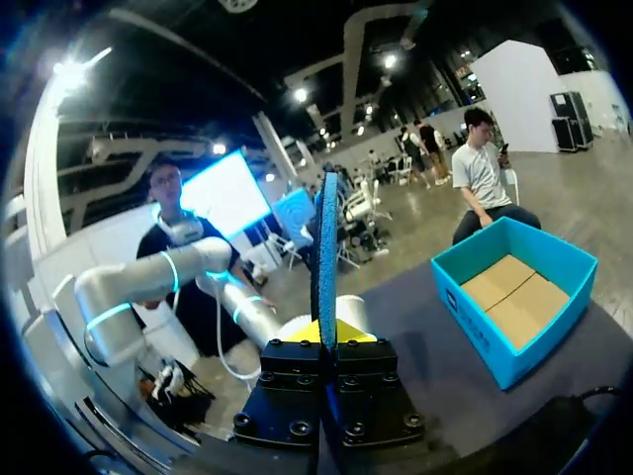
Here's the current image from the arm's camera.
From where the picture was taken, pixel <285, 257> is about 185.5 inches away.
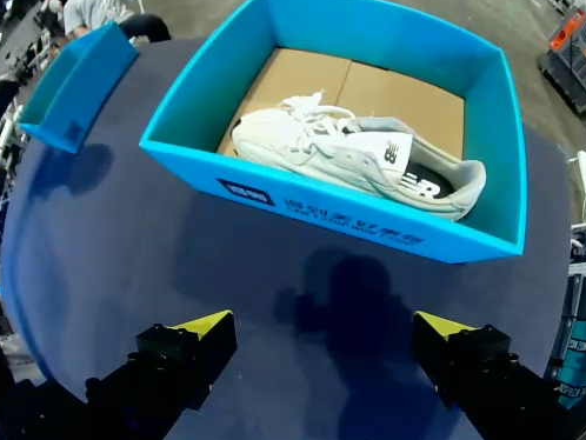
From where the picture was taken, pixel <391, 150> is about 8.1 inches away.
